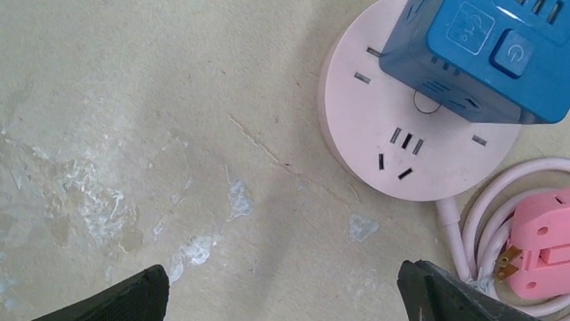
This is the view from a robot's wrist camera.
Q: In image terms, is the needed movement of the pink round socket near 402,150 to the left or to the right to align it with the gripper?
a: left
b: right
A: a: left
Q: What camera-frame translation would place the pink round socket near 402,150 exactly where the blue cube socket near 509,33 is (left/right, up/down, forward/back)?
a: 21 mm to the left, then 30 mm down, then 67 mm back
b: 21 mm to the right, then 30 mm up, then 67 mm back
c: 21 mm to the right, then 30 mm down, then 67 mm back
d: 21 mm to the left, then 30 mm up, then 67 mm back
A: b: 21 mm to the right, then 30 mm up, then 67 mm back
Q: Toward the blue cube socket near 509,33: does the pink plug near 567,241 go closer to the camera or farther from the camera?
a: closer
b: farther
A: a: closer
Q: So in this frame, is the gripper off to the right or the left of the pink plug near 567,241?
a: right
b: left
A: b: left
